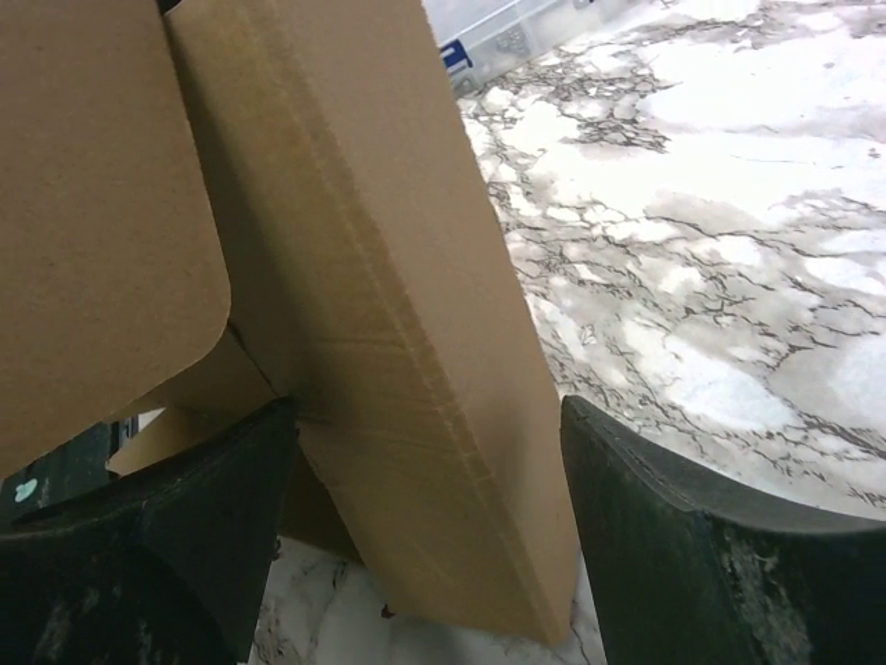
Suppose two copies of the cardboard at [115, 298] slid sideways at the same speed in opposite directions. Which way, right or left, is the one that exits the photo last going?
right

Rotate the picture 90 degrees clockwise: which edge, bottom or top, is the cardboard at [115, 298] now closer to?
top

